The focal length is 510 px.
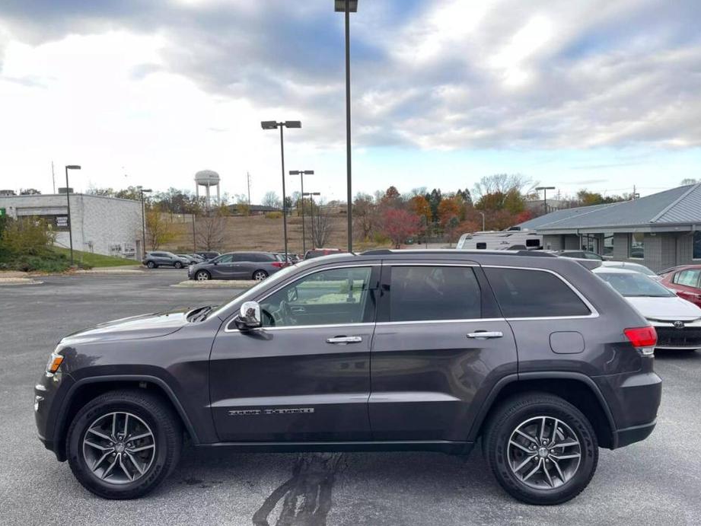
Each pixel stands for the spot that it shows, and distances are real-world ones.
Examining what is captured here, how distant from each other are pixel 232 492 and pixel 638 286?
8.16 meters

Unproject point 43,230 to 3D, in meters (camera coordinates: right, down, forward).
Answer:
(-22.06, -2.35, 36.91)

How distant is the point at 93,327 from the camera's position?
4.25m

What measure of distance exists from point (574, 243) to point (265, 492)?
38374 mm

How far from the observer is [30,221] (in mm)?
37380

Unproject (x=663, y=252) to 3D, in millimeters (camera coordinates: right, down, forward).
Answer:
(14466, -489, 23718)

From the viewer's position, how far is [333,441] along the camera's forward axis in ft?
12.0

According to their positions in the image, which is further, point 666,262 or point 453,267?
point 666,262

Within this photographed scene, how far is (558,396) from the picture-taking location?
150 inches

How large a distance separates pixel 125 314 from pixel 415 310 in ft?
40.2

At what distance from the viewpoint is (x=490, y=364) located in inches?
141

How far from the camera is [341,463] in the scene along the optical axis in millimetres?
4346

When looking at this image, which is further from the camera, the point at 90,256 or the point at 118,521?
the point at 90,256

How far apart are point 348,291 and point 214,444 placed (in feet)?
4.86

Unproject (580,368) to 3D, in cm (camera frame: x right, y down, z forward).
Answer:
(161, 74, 360)

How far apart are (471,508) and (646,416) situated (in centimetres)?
143

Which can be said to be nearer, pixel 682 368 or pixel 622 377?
pixel 622 377

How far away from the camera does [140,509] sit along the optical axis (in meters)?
3.59

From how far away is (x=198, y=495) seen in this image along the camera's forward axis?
378cm

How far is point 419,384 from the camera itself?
3618mm

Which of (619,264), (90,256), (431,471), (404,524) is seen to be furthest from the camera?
(90,256)

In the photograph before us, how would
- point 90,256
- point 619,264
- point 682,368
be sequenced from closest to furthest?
1. point 682,368
2. point 619,264
3. point 90,256

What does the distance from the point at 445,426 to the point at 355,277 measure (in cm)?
126
